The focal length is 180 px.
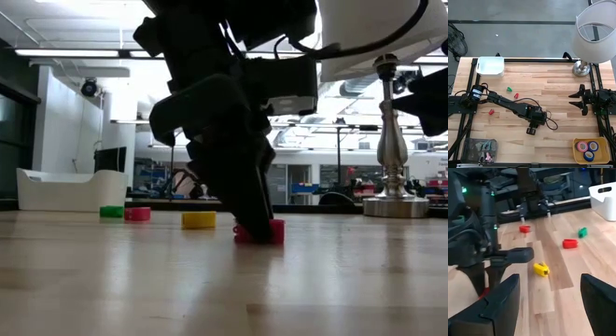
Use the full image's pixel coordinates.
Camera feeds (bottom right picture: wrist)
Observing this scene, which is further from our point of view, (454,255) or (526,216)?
(526,216)

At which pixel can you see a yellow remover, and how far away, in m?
(541, 268), 0.379 m

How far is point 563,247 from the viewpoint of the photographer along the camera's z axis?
1.553 ft

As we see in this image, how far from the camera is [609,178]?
240.5 cm

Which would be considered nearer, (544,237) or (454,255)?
(454,255)

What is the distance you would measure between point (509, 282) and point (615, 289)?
5.2 cm

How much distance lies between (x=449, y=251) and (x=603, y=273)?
28.0 centimetres

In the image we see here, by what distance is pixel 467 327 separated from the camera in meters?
0.042

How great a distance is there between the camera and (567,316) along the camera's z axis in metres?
0.279

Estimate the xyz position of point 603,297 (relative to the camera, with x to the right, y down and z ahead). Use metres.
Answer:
(0.031, 0.020, 0.077)

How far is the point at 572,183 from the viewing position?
3374 millimetres

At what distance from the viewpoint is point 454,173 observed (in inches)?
9.69

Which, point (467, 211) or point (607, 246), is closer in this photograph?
point (467, 211)

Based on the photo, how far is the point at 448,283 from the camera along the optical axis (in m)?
0.428

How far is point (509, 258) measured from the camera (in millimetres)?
295

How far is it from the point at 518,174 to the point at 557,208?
0.693 ft

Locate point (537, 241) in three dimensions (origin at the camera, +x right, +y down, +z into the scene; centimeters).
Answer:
(1.8, -3.1, 53.4)
